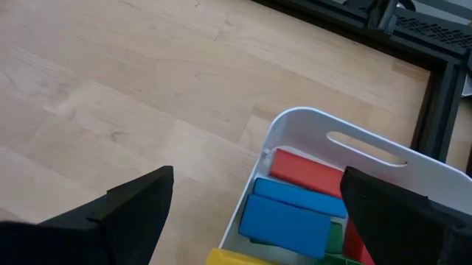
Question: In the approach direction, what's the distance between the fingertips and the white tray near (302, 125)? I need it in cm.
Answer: 6.8

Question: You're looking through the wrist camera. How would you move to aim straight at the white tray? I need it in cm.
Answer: right by 3.7, up by 0.0

